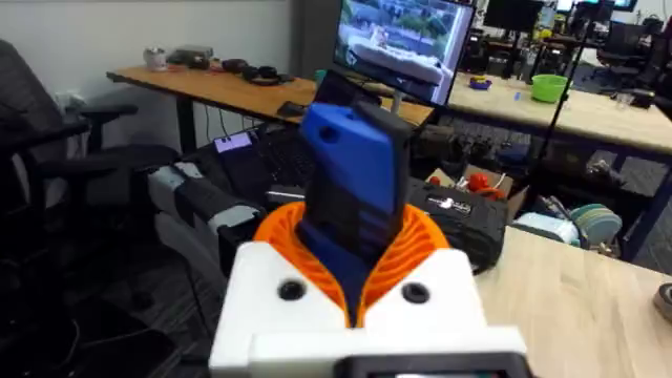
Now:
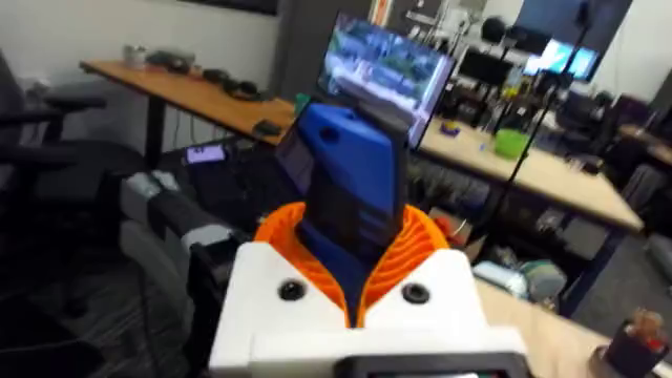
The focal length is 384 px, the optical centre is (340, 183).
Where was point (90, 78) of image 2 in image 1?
[119, 86]
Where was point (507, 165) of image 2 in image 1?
[546, 111]
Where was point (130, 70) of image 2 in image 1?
[154, 73]
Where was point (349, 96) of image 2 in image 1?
[367, 63]
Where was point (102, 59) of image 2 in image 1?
[126, 66]
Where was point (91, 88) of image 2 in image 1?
[122, 96]
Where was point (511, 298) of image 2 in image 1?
[561, 247]
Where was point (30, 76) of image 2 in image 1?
[65, 92]
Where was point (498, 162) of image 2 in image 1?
[536, 109]
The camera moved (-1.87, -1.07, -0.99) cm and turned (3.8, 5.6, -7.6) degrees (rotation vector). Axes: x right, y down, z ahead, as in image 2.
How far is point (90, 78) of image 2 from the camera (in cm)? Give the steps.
Same point in image 1: (119, 86)
Lens distortion: small
Corrected for the turn = (119, 86) rotated by (-3.8, -5.6, 7.6) degrees = (85, 76)
Parallax in x = 85 - 90 = -5 px, too small to triangulate
Depth ~ 195.8 cm
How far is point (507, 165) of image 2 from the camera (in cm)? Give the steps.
Same point in image 1: (546, 111)
Lens distortion: small
Corrected for the turn = (546, 111) rotated by (-3.8, -5.6, 7.6) degrees = (504, 164)
Parallax in x = 504 - 507 = -3 px, too small to triangulate
Depth ~ 228.0 cm
